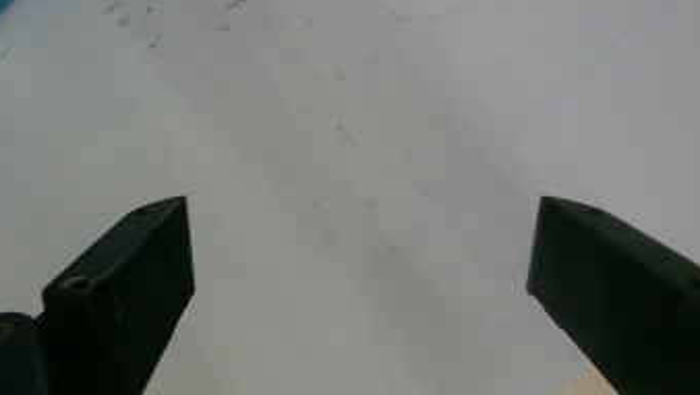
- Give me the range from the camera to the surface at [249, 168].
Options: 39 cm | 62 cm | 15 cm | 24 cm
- 24 cm
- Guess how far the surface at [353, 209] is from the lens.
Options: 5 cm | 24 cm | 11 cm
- 24 cm
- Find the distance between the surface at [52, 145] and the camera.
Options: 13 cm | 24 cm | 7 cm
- 24 cm
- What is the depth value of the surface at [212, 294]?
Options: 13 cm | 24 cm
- 24 cm
